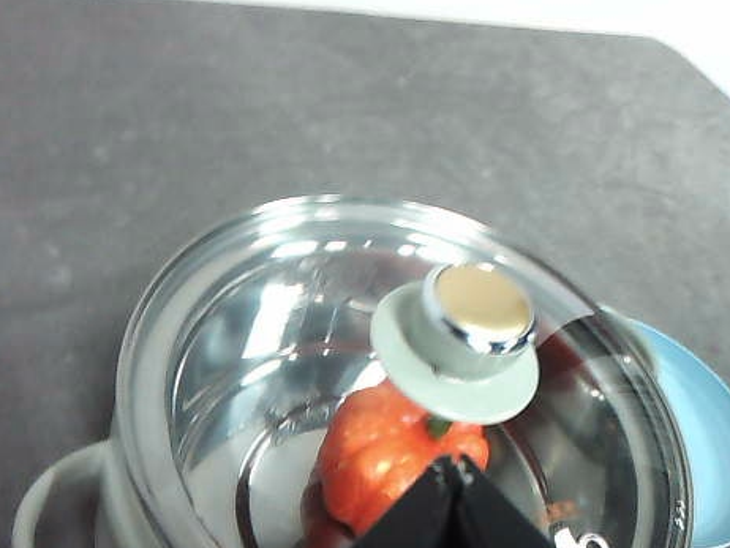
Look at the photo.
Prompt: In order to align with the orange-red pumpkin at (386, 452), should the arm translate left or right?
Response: left

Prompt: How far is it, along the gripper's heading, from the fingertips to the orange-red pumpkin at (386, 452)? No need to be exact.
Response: ~162mm

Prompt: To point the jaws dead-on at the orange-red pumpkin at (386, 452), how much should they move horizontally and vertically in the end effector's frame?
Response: left by 29mm; down by 87mm

